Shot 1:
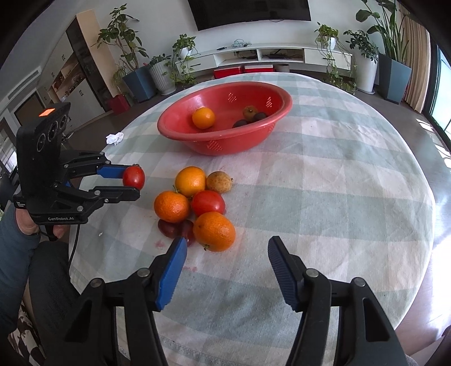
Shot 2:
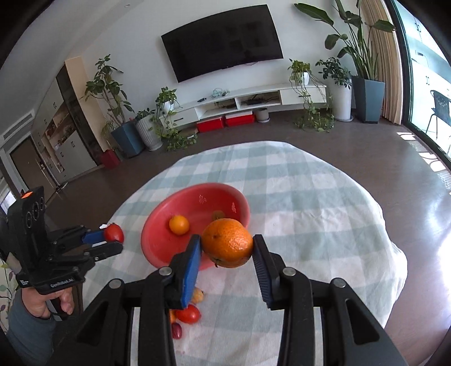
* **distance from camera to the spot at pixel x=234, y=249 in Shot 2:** 10.4 centimetres.
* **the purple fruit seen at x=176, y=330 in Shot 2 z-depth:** 18.4 centimetres.
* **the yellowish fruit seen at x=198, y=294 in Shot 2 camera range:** 21.9 centimetres.
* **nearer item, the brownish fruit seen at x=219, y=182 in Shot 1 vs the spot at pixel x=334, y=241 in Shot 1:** The spot at pixel x=334, y=241 in Shot 1.
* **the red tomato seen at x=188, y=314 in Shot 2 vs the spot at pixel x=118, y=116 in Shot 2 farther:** The spot at pixel x=118, y=116 in Shot 2.
